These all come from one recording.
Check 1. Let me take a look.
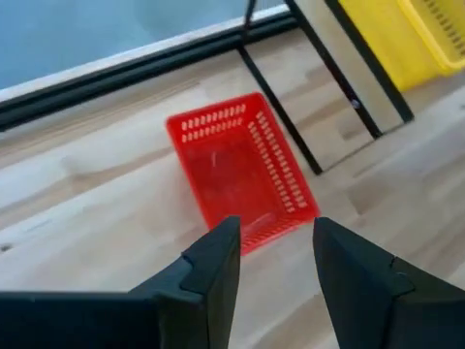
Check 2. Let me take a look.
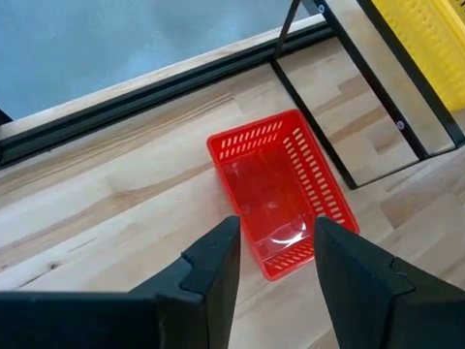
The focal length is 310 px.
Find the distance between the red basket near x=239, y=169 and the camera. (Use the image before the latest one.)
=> 378 mm
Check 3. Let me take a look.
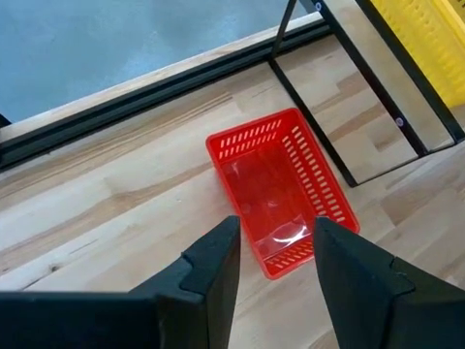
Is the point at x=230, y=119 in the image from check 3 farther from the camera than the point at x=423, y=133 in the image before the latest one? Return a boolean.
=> true
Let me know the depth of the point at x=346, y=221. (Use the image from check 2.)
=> 327 mm
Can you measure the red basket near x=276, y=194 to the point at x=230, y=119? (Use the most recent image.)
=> 110 mm
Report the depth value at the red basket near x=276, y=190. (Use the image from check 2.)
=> 374 mm
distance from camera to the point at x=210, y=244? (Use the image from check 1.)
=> 82 mm
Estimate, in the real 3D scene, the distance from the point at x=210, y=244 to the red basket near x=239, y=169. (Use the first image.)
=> 297 mm
